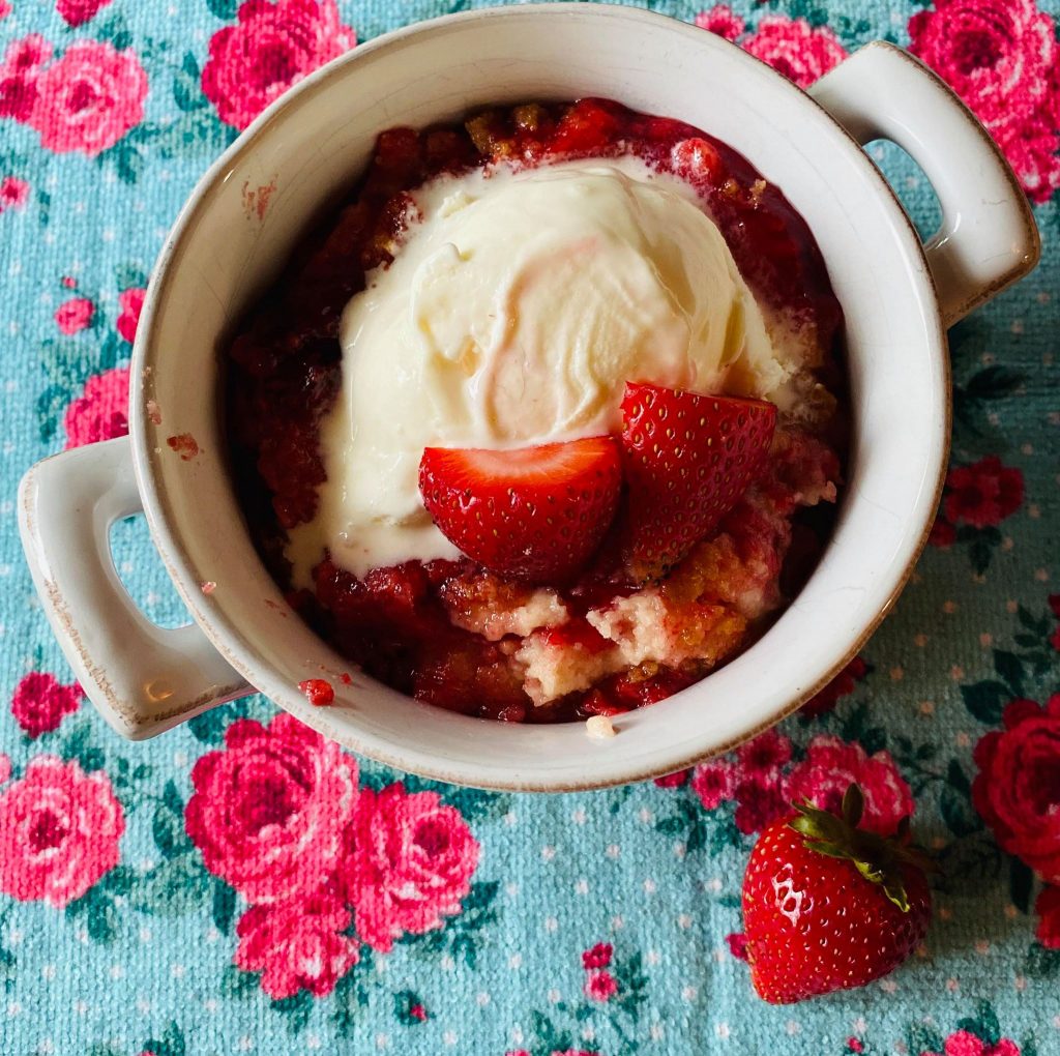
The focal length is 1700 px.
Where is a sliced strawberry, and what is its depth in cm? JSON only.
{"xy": [524, 502], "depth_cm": 24.8}
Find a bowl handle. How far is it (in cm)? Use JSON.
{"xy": [100, 603], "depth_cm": 25.2}
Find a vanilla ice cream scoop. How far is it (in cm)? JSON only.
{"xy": [522, 335], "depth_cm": 25.9}
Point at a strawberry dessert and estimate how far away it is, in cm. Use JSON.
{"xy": [542, 413], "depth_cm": 26.0}
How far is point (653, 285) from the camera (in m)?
0.255
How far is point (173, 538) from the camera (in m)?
0.249
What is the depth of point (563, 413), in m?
0.259
